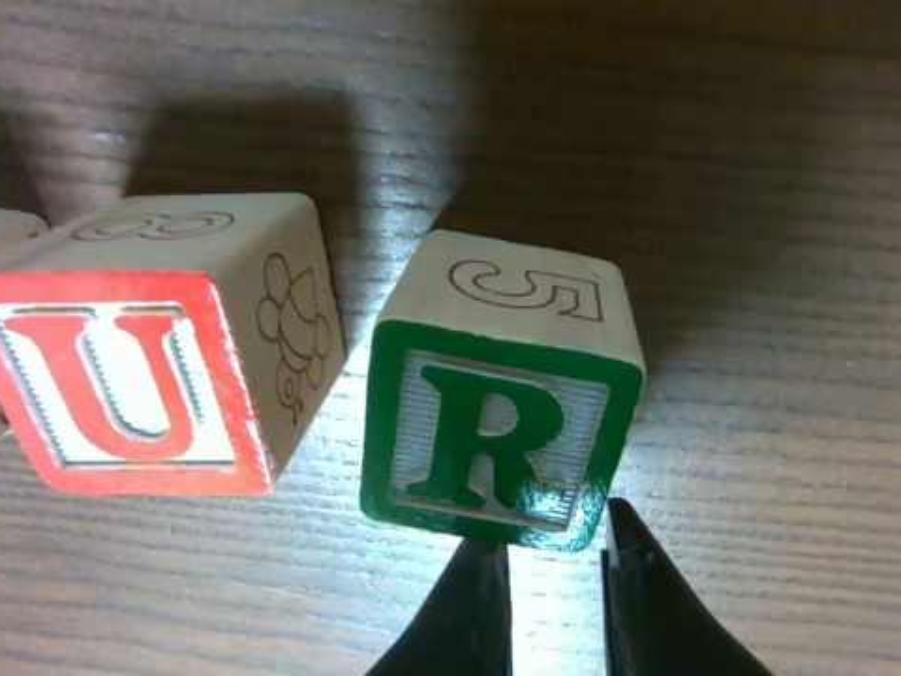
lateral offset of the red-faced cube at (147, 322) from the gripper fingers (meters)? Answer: 0.04 m left
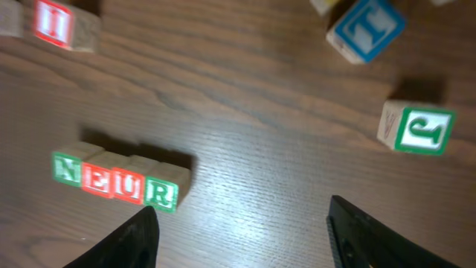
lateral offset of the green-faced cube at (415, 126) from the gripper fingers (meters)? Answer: 0.12 m right
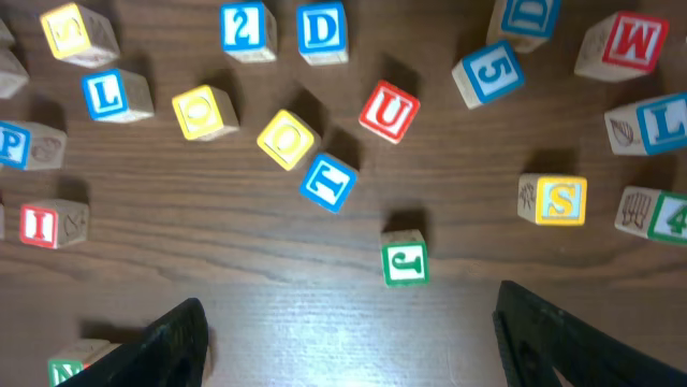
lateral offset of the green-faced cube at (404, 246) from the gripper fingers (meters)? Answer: 0.04 m right
